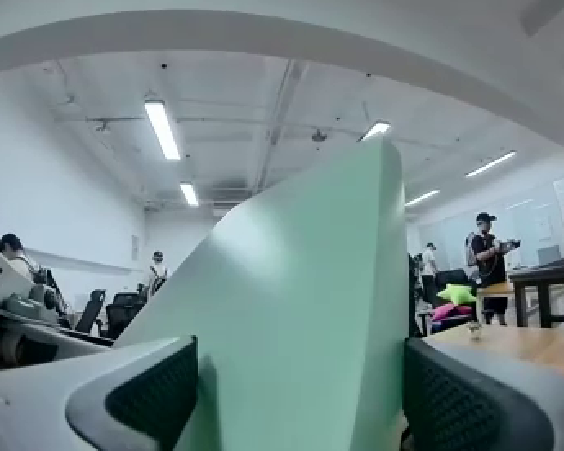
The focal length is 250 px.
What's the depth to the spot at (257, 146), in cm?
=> Around 410.3 cm
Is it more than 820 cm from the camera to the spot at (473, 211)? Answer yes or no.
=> No
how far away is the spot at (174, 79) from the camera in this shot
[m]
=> Around 2.504 m
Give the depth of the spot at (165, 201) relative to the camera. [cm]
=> Around 561.4 cm
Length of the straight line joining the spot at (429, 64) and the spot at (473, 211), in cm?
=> Around 559.1 cm
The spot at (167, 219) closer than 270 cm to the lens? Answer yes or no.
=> No
